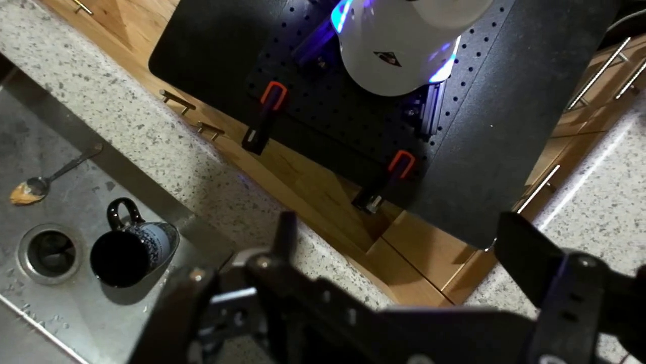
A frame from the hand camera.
For my depth test, please say which of point column 129, row 114 and point column 215, row 256 is the farther object. Answer: point column 215, row 256
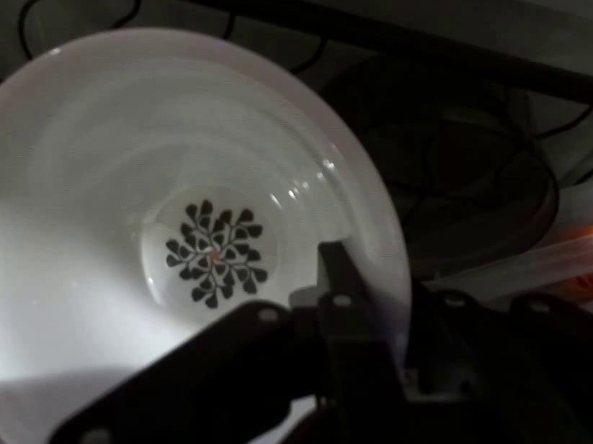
For my depth test, please say which of point column 93, row 142 and point column 506, row 258 is the farther object. Answer: point column 506, row 258
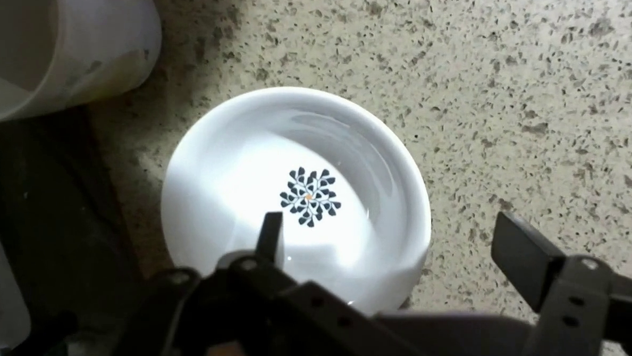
For my depth test, please say which of point column 363, row 320 and point column 279, row 271 is the farther object. Answer: point column 279, row 271
